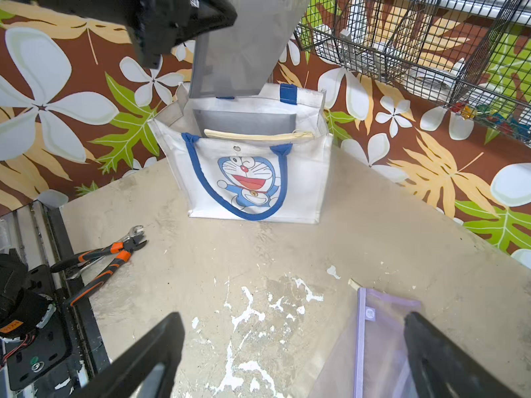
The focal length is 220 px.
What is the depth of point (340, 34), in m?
0.56
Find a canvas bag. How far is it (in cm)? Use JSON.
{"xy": [251, 177], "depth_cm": 44.2}
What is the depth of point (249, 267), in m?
0.47
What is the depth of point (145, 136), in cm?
65.4
